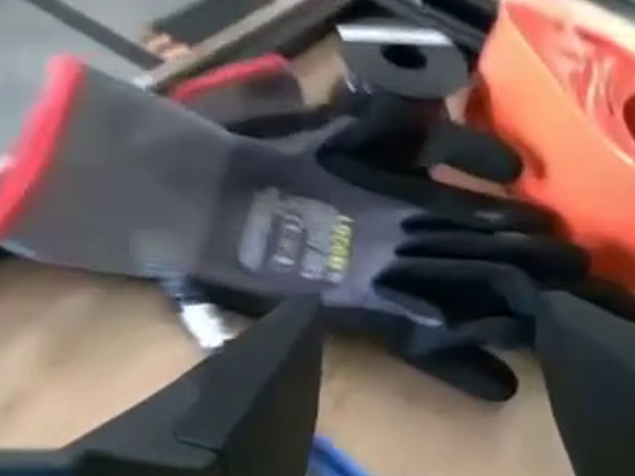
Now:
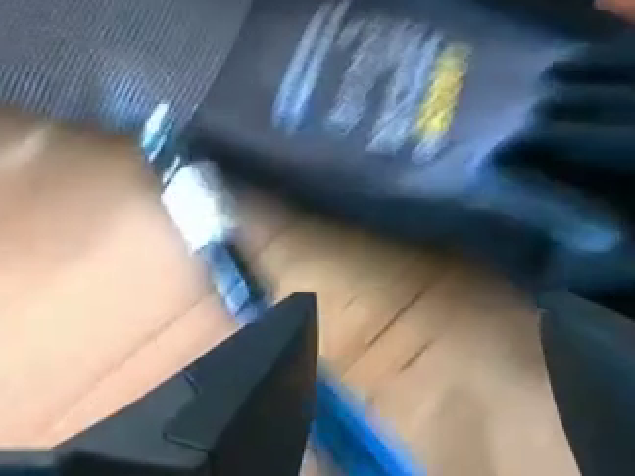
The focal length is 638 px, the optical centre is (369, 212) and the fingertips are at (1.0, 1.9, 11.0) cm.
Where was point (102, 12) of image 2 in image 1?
[134, 205]
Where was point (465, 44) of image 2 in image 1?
[350, 211]
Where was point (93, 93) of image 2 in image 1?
[132, 255]
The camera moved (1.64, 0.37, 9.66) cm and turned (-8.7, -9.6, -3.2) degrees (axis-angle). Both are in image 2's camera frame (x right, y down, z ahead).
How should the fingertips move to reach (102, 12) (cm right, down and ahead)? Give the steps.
Same point in image 1: (134, 205)
Lens distortion: small
With the camera's turn undone = (134, 205) rotated by (8.7, 9.6, 3.2) degrees = (250, 100)
Shift in x = 250 − 102 = 148 px
Pixels from centre = 250 − 369 = -119 px
Depth = (focal length × move right − pixels from centre × move ahead) ÷ shift = (638 × 1.64 − (-119) × 9.66) ÷ 148 = (1046.32 − (-1149.54)) ÷ 148 = 2195.86 ÷ 148 = 14.8 cm
Right of the camera = (x − centre x) × depth ÷ focal length = (102 − 369) × 14.8 ÷ 638 = -6.2 cm
Down from the camera = (y − centre y) × depth ÷ focal length = (12 − 212) × 14.8 ÷ 638 = -4.6 cm
Offset = (right, down, depth) − fingertips = (-6.2, -4.6, 14.8) − (1.0, 1.9, 11.0) = (-7.2, -6.5, 3.8) cm
Is that point where the fingertips would close? no
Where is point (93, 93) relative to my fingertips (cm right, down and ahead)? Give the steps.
Same point in image 1: (132, 255)
Lens distortion: small
With the camera's turn undone = (132, 255) rotated by (8.7, 9.6, 3.2) degrees = (248, 148)
Shift in x = 248 − 93 = 155 px
Pixels from centre = 248 − 369 = -121 px
Depth = (focal length × move right − pixels from centre × move ahead) ÷ shift = (638 × 1.64 − (-121) × 9.66) ÷ 155 = (1046.32 − (-1168.86)) ÷ 155 = 2215.18 ÷ 155 = 14.3 cm
Right of the camera = (x − centre x) × depth ÷ focal length = (93 − 369) × 14.3 ÷ 638 = -6.2 cm
Down from the camera = (y − centre y) × depth ÷ focal length = (93 − 212) × 14.3 ÷ 638 = -2.7 cm
Offset = (right, down, depth) − fingertips = (-6.2, -2.7, 14.3) − (1.0, 1.9, 11.0) = (-7.2, -4.6, 3.3) cm
Is that point where the fingertips would close? no
